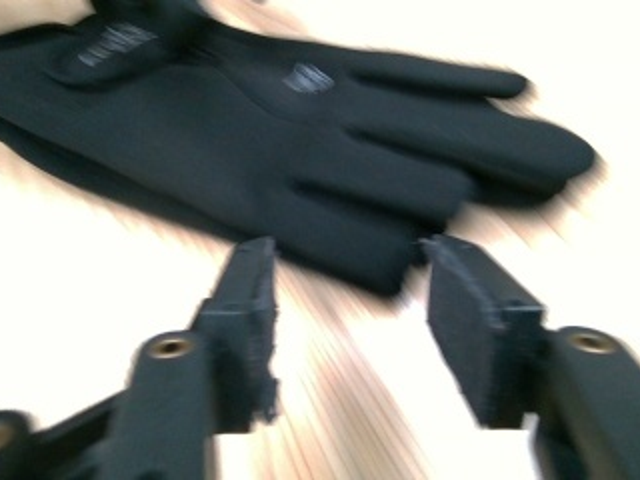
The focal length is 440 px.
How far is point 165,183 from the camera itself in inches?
5.91

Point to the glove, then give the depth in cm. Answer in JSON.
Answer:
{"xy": [293, 129], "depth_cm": 16.7}

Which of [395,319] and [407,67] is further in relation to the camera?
[407,67]

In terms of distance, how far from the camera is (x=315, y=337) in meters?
0.135

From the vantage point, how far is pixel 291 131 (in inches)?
6.57

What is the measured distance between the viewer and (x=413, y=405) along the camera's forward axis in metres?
0.125

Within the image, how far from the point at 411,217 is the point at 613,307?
0.231 ft

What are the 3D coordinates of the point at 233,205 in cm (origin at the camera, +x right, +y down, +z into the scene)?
(-2.9, -1.2, 14.4)

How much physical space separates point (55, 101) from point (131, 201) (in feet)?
0.186

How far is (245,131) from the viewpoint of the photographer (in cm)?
16.5

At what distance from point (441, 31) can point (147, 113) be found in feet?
0.471

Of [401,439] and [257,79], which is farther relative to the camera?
[257,79]

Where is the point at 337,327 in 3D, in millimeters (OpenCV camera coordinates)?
(5, 27, 137)

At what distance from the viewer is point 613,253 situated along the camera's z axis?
5.89 inches

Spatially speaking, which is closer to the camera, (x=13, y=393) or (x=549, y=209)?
(x=13, y=393)

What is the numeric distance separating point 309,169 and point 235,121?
3.7 centimetres

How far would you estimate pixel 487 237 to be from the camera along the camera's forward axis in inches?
6.00

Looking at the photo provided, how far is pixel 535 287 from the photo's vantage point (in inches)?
5.64
